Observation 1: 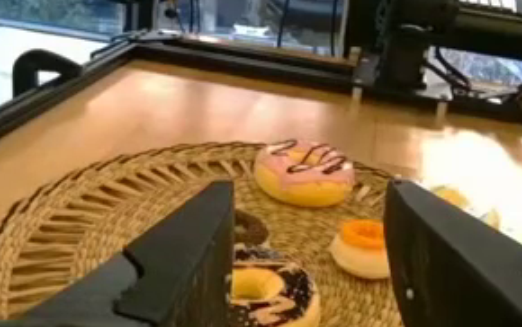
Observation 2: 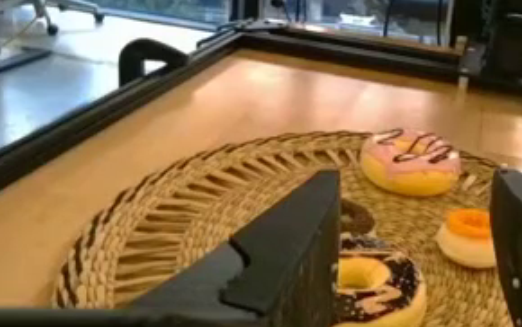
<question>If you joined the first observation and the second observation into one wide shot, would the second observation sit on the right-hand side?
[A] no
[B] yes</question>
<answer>A</answer>
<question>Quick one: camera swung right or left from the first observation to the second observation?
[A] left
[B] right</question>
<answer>A</answer>
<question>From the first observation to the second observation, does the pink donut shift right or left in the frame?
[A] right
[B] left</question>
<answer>A</answer>
